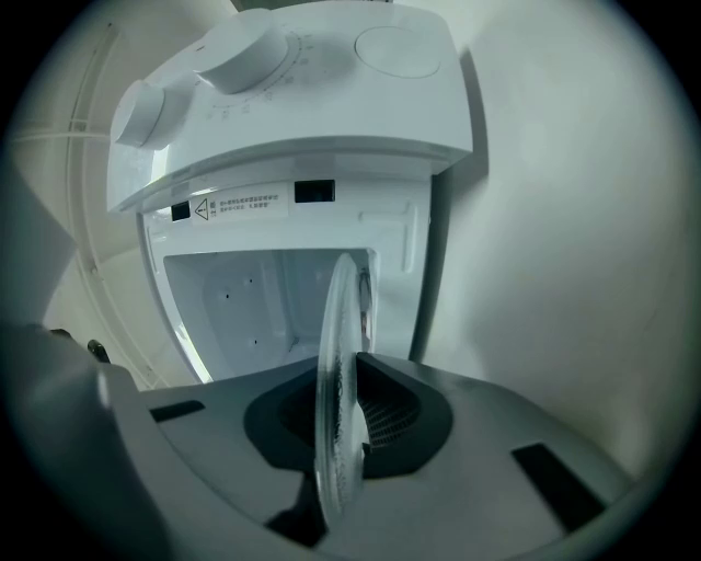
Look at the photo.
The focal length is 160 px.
From where this photo was taken, how far away is the spot at pixel (393, 283), in millimeters? Number only.

100

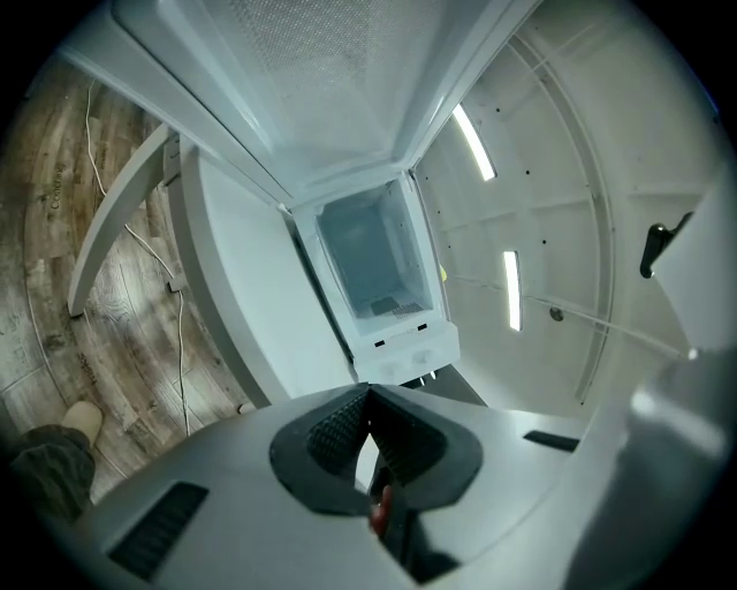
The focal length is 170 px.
From where this photo was taken, how far away is the spot at pixel (326, 152), in millimeters? Number only.

173

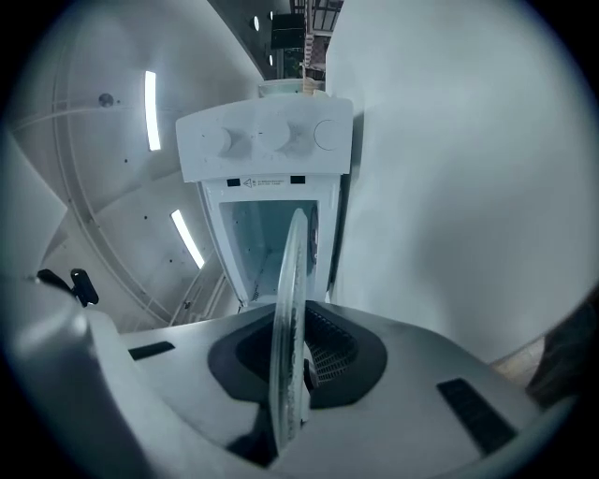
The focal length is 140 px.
From where this photo was taken, how far away is the spot at pixel (255, 165), in millimeters? Number only.

163

